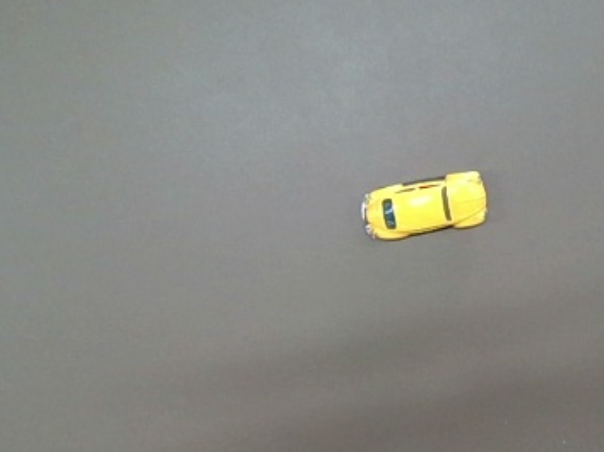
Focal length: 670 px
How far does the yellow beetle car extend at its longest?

Around 10.9 cm.

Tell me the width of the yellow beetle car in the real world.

Around 4.8 cm.

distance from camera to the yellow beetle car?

Around 57.6 cm.

